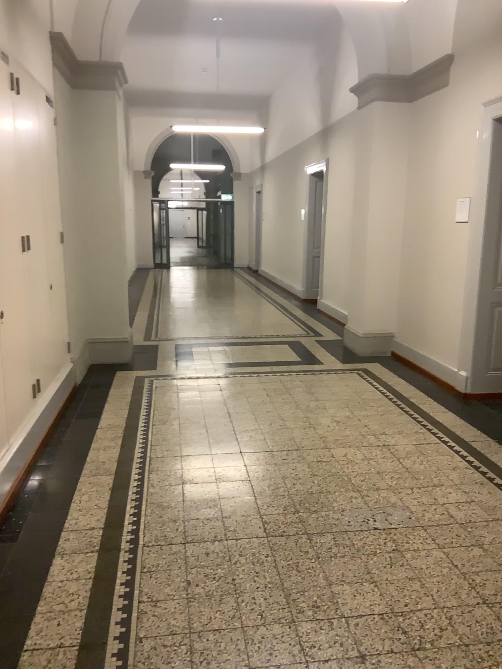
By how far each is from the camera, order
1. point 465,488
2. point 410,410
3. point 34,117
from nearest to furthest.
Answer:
point 465,488, point 34,117, point 410,410

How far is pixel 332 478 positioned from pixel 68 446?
176cm

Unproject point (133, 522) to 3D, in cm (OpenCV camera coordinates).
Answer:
(-59, 100, 284)

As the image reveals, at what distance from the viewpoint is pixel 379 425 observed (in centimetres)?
419

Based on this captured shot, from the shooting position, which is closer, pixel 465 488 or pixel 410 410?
pixel 465 488

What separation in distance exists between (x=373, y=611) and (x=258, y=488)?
111cm

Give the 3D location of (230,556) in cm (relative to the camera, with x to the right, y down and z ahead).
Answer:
(-9, 106, 256)

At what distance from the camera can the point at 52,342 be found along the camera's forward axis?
439 centimetres

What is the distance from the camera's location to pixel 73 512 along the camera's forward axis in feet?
9.61

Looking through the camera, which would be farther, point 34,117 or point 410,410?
point 410,410

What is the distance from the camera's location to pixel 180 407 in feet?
14.8

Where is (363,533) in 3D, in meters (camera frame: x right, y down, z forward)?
(0.56, 1.02, 2.76)

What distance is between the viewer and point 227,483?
327 cm

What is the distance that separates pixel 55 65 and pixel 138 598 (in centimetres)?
428

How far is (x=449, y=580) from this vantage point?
2.41 m

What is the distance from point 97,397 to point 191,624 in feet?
9.21

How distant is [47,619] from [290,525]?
1.21 metres

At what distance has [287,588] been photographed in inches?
92.4

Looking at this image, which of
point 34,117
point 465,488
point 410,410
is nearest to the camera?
point 465,488

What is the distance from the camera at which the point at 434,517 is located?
291cm

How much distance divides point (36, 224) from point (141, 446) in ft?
5.50

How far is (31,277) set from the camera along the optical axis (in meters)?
3.62
